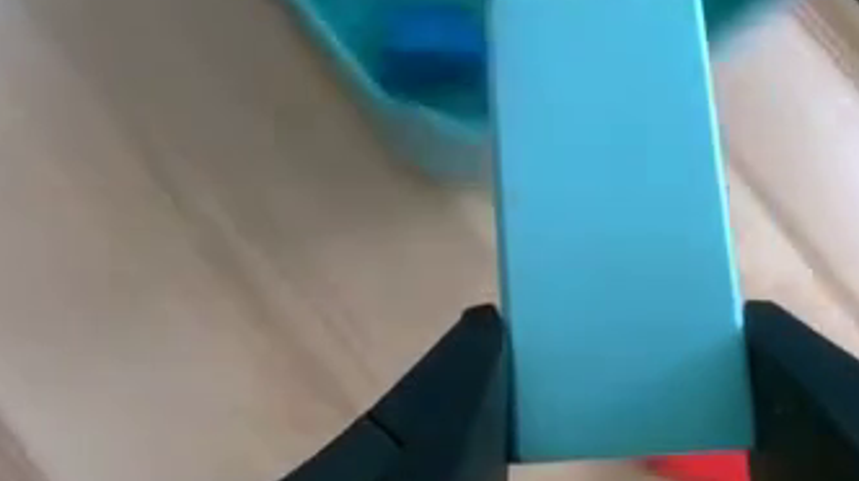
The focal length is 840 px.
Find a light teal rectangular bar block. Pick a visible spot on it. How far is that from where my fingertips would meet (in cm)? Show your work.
Where the fingertips would meet: pixel (620, 341), depth ≈ 10.9 cm
Light teal rectangular bar block: pixel (617, 249), depth ≈ 9.9 cm
Ahead = object depth - fingertip depth = 9.9 - 10.9 = -1.0 cm
Right of the fingertips ≈ -0.1 cm
Down from the fingertips ≈ -1.2 cm
Straight-line distance = √(ahead² + right² + down²) = √((-1.0)² + (-0.1)² + (-1.2)²) = 1.6 cm
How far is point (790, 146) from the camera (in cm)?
30.8
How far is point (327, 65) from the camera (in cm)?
27.2
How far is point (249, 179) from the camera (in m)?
0.254
